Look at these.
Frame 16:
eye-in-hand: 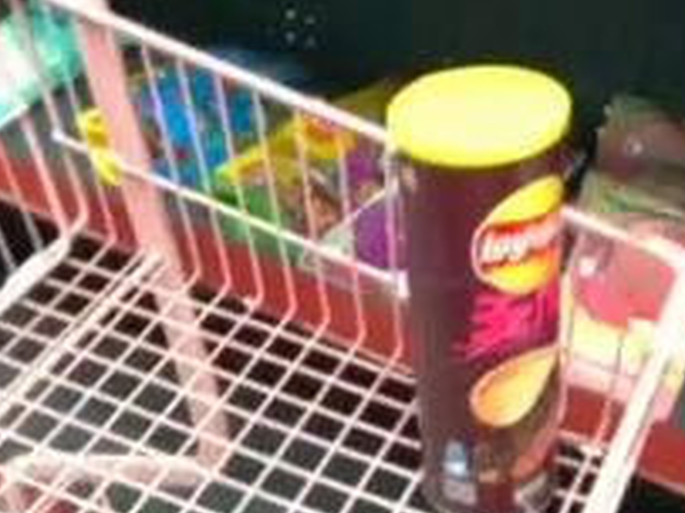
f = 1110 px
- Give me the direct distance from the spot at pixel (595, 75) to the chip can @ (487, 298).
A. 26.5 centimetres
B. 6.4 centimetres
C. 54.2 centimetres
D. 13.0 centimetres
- C
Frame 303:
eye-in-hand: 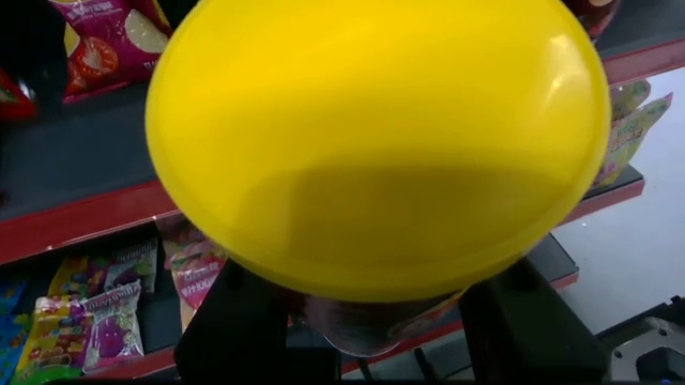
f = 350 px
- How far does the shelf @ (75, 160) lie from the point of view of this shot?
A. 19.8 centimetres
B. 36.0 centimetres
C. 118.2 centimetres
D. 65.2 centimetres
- B
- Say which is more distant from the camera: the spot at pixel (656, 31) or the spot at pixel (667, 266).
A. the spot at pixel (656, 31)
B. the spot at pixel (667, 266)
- B
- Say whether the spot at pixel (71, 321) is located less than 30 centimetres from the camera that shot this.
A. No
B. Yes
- A
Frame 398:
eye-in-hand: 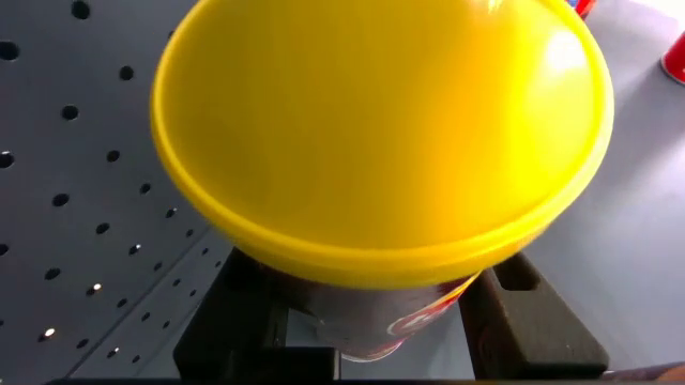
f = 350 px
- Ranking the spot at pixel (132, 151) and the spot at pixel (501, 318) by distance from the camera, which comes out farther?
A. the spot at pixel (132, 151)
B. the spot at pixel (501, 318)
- A
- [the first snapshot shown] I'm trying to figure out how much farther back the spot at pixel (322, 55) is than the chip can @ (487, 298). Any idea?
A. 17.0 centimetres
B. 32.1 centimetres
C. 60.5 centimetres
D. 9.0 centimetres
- C
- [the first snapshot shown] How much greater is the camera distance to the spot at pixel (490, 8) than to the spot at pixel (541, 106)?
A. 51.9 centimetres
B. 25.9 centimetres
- A
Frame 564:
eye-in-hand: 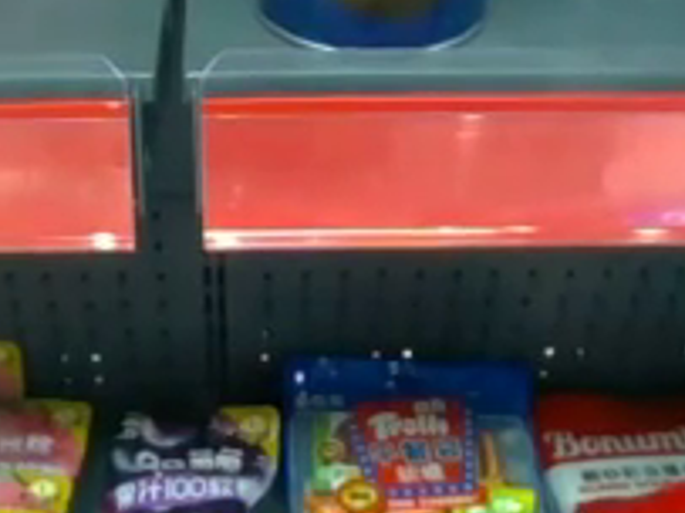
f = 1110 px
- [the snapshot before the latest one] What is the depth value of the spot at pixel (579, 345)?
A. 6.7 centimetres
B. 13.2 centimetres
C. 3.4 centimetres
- A
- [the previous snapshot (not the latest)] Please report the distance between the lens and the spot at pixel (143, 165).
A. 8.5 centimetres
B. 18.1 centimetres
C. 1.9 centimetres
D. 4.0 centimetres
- B
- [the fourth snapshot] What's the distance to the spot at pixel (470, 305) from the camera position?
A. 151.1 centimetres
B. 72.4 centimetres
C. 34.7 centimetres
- B
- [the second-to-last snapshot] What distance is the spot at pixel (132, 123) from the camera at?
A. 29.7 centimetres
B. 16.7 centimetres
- B
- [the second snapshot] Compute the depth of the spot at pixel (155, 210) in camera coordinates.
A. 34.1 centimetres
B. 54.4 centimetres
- A
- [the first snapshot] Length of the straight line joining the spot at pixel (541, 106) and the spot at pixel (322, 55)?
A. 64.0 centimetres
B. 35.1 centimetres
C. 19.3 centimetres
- A
